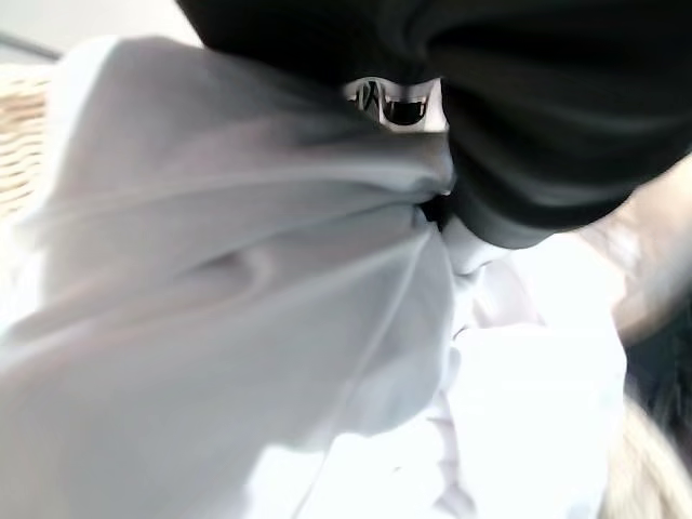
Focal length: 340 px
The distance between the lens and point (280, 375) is 8.8 cm.
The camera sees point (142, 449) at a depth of 7.7 cm.
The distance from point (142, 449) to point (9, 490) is 2.6 cm.
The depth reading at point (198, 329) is 8.2 cm.
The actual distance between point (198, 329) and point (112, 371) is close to 2.0 cm.
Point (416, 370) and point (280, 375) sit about 4.0 cm from each other.
